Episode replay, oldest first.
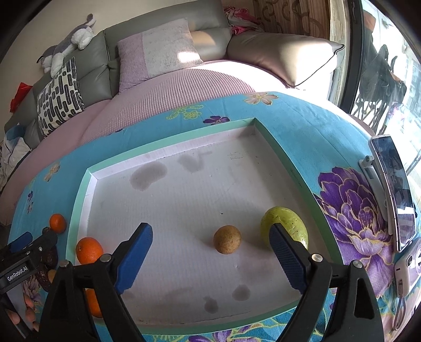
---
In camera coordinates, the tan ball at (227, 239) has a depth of 0.132 meters.
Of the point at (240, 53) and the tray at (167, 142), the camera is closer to the tray at (167, 142).
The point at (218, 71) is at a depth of 0.463 meters.
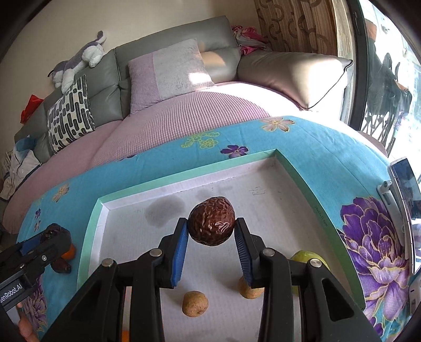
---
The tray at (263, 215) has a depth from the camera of 0.180 meters.
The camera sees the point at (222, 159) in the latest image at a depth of 0.270 meters.
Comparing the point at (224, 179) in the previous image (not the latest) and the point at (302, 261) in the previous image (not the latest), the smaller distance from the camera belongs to the point at (302, 261) in the previous image (not the latest).
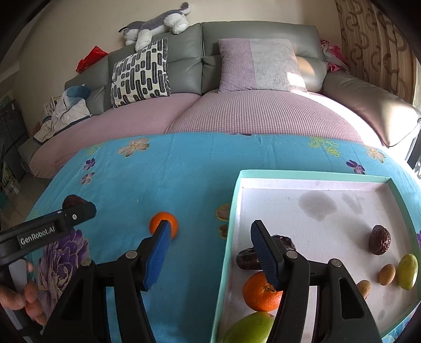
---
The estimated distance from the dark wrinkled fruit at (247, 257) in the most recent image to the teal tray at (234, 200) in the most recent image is 0.065 meters.
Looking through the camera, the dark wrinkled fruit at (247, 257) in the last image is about 0.130 meters away.
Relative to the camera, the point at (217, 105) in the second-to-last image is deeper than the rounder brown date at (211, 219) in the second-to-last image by 0.336 meters.
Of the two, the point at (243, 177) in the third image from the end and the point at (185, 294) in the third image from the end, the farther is the point at (243, 177) in the third image from the end.
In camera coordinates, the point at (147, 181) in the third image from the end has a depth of 0.217 meters.
